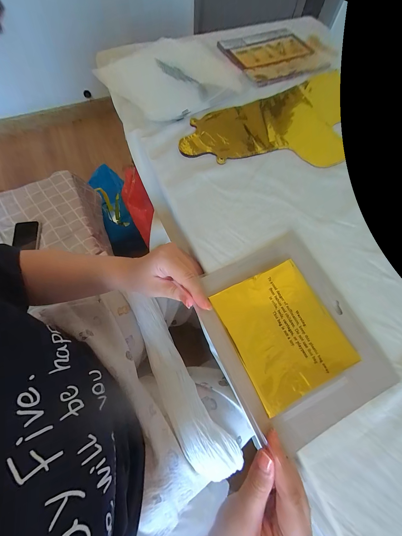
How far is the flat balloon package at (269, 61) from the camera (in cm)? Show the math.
Edge pixels: (217, 43), (336, 53)
Real size ≈ 26.0 cm
Size in pixels = √((336 − 217)² + (53 − 43)²) = 119 px
Focal length ≈ 210 px
Distance = focal length × real size ÷ size in pixels = 210 × 26.0 ÷ 119 = 45.9 cm
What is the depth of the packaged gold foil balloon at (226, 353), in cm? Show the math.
Edge pixels: (229, 264), (338, 421)
Real size ≈ 21.8 cm
Size in pixels = √((338 − 229)² + (421 − 264)²) = 191 px
Distance = focal length × real size ÷ size in pixels = 210 × 21.8 ÷ 191 = 24.0 cm
